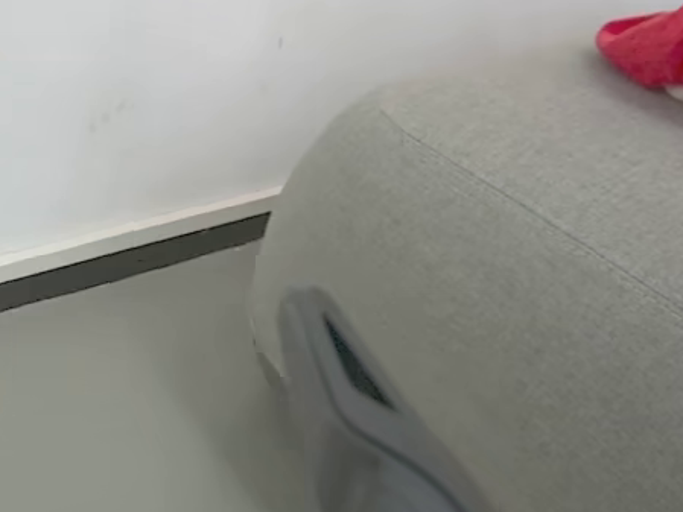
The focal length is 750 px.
<question>What depth does the camera see the surface at (35, 310) at, in cm? Leave out the unit.</question>
<answer>73.3</answer>
<question>Tell me the distance between the camera and the surface at (192, 213). (Unit: cm) Leave out the unit.</question>
<answer>83.0</answer>
<question>closest to cam between the surface at (400, 281) and the surface at (603, 12)?</question>
<answer>surface at (400, 281)</answer>
<question>Estimate depth: the surface at (396, 292). (Unit: cm) Leave out the unit.</question>
<answer>50.7</answer>
<question>How much is the distance from the surface at (35, 310) to the surface at (224, 259), in cm? Leave out the unit.</question>
<answer>24.5</answer>
<question>Which one is deeper in the image, the surface at (101, 401) or the surface at (224, 259)?</question>
<answer>surface at (224, 259)</answer>
